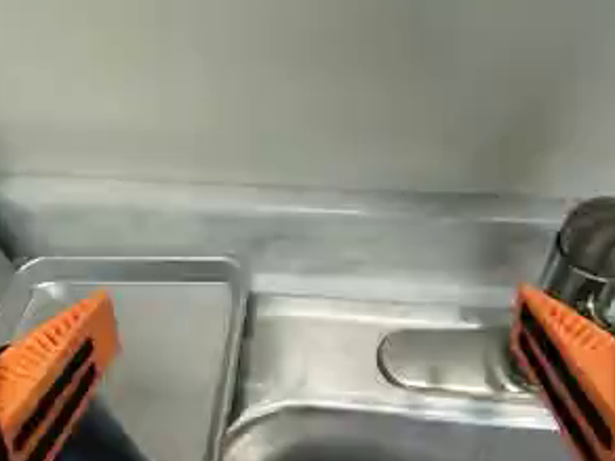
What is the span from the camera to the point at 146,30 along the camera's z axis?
348 mm

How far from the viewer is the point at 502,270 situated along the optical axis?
1.534 ft

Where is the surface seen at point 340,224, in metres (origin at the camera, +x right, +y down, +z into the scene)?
(0.029, -0.007, 0.451)

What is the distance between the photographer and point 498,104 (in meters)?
0.365

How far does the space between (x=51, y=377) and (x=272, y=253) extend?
0.346 metres

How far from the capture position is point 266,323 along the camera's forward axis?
0.479 meters

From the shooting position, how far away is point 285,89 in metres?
0.374

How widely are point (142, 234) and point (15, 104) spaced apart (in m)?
0.157

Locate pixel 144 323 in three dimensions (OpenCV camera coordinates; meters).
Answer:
(-0.154, 0.086, 0.486)

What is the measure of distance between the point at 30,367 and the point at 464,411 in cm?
36.1

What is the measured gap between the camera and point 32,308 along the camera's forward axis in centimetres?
49.7

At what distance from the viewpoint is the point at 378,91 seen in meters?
0.367

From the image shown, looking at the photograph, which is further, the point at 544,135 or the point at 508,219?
the point at 508,219

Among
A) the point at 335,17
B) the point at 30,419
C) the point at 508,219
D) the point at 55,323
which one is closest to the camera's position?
the point at 30,419

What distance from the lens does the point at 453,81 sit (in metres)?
0.353

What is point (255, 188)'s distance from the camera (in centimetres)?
45.9

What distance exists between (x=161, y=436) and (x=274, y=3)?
1.117 ft

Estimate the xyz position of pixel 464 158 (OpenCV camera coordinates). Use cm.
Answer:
(12.9, -6.0, 41.0)

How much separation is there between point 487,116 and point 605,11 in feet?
0.334

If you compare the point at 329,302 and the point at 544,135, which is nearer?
the point at 544,135

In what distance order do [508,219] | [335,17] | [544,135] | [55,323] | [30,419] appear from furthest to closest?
1. [508,219]
2. [544,135]
3. [335,17]
4. [55,323]
5. [30,419]

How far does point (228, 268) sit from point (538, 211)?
11.24 inches

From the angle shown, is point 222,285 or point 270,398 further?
point 222,285
